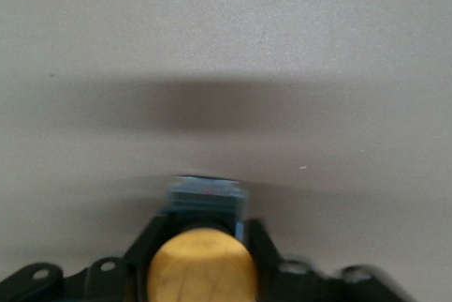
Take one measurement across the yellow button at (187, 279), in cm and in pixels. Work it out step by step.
True size ≈ 3.5 cm
Endpoints: (148, 279), (256, 279)
Size in pixels = 256 - 148 = 108 px
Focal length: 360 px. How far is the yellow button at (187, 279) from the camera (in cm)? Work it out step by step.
Depth = focal length × true size / size in pixels = 360 × 3.5 / 108 = 11.7 cm
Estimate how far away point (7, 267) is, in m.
0.21
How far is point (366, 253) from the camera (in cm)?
20.2
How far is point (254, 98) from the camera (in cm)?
19.4
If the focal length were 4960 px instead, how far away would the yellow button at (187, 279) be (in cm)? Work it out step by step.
Depth = focal length × true size / size in pixels = 4960 × 3.5 / 108 = 160.7 cm
